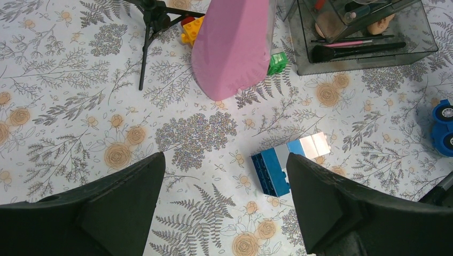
Input: Approach-axis distance from fingertips to the fluffy black brush at [325, 53], please. [cm] Number only.
Output: 28.6
Input: Approach-axis distance from fingertips to the pink pencil at [354, 42], please. [cm] Number only.
Output: 31.3
Input: Which way should I jog the tool to line it up with the fluffy black brush at [325, 53], left or right?
Output: right
Input: how far left-right is the pink pencil at [354, 42] relative to the hand
[cm]
Output: 23.6 right
